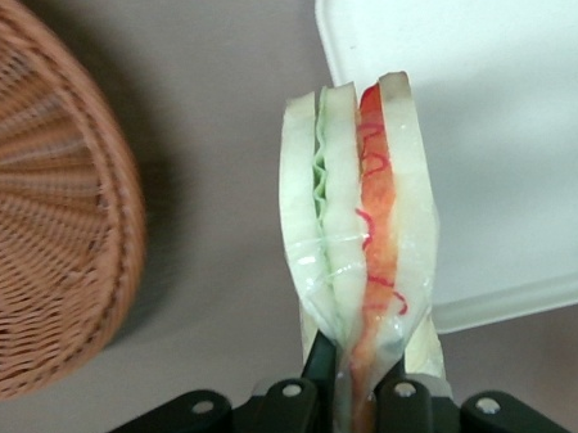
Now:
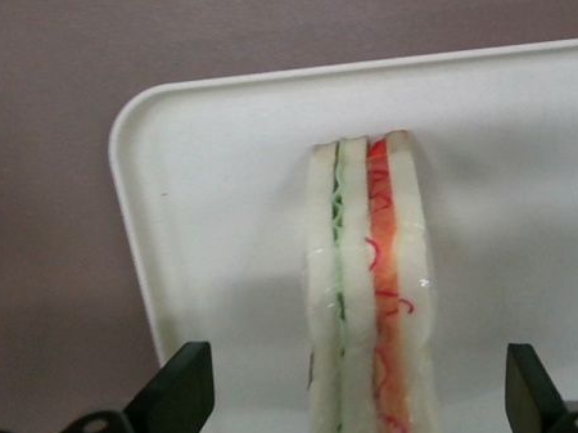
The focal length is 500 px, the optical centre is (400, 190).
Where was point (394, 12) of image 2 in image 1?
out of view
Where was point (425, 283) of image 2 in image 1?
moved
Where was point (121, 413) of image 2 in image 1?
on the gripper
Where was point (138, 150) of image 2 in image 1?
[332, 12]
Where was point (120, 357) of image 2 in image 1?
hidden
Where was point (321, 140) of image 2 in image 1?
out of view
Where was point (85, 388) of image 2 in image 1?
hidden
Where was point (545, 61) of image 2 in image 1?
out of view
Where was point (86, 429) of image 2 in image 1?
on the gripper
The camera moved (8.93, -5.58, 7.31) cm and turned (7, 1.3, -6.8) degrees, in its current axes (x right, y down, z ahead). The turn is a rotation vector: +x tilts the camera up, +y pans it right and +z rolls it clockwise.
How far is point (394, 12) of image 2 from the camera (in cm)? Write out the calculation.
Same point in image 1: out of view, so can't triangulate
Depth ≈ 23.3 cm
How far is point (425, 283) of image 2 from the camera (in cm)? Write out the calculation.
Same point in image 1: it moved, so can't triangulate
Depth ≈ 19.9 cm
